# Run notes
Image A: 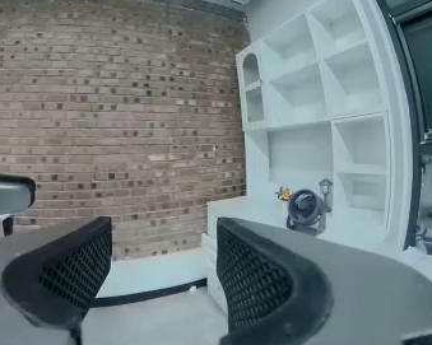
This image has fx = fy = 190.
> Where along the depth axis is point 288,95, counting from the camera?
4.5 ft
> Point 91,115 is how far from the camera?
3.4 ft
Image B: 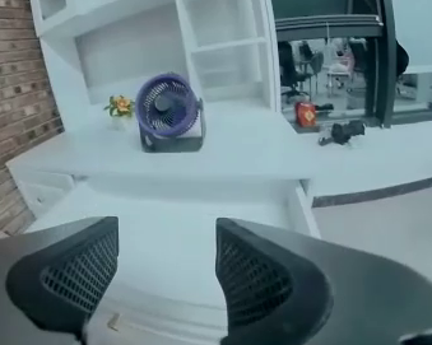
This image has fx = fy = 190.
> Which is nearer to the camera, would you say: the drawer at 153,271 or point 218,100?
the drawer at 153,271
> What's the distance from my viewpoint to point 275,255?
0.3 ft
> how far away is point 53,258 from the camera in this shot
0.2 ft
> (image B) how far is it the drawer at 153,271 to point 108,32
3.6 ft
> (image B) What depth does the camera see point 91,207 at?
1.6 ft
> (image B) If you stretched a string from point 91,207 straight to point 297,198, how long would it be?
1.7 ft
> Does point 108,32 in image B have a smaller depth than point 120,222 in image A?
yes
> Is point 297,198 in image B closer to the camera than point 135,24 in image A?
yes
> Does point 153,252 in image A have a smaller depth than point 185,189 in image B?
no
